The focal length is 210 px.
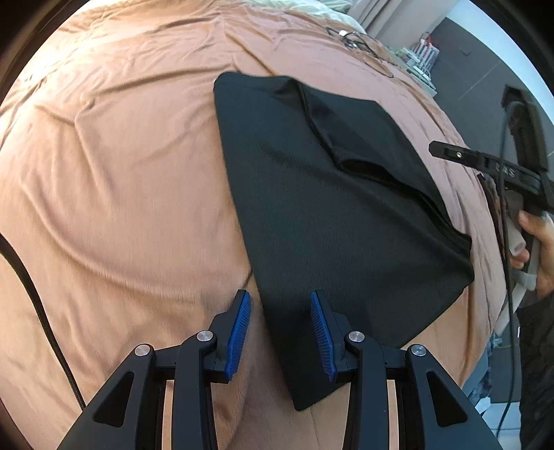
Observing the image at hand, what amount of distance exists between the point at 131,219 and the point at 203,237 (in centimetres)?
5.1

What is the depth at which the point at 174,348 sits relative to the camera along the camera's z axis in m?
0.07

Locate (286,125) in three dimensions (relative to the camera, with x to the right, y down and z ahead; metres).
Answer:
(0.007, -0.103, 0.175)

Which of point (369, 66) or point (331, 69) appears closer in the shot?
point (331, 69)

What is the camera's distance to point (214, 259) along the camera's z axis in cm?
12.2

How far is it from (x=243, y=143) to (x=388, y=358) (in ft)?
0.55

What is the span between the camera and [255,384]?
0.10 metres

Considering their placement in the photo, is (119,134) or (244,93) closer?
(119,134)

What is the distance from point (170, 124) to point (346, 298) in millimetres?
196

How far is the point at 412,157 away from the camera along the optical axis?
23.7 centimetres

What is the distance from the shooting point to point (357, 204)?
0.16 meters

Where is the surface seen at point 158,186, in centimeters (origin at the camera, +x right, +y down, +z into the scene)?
(-8.2, -3.5, 12.5)

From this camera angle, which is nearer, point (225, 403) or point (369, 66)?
point (225, 403)

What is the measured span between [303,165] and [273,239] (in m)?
0.07

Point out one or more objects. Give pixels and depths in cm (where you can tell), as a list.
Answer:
- brown bedspread (121, 172): 11.8 cm
- black garment (329, 215): 15.3 cm
- black cable (37, 305)

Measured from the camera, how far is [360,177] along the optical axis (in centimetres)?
17.6

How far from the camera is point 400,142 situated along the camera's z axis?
0.24m

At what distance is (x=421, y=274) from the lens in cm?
16.3
